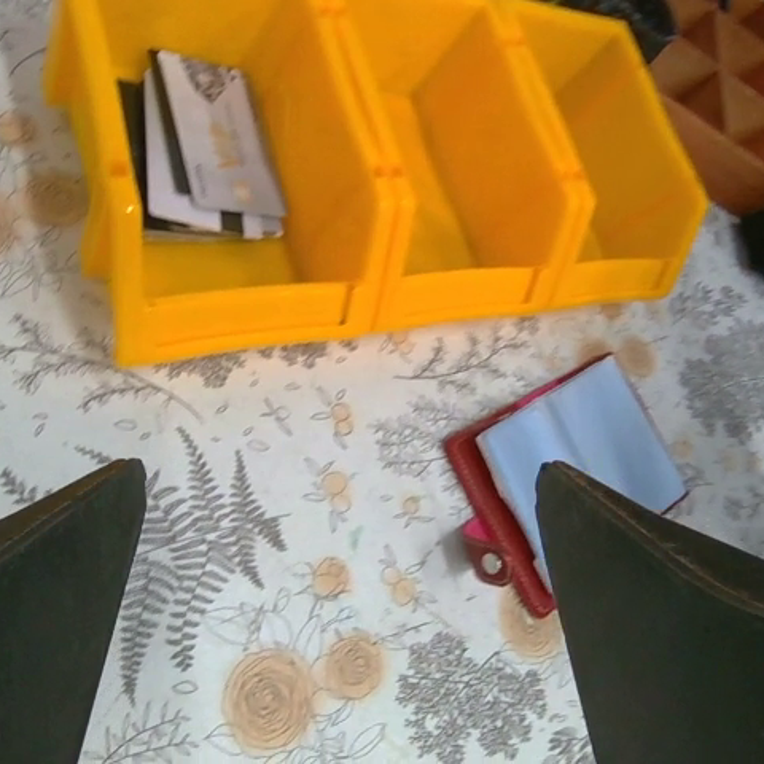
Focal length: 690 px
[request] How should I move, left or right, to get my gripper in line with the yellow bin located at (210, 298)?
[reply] left
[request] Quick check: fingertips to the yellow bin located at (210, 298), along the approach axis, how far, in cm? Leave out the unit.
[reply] 12.6
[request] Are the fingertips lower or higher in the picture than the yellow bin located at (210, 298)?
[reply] lower
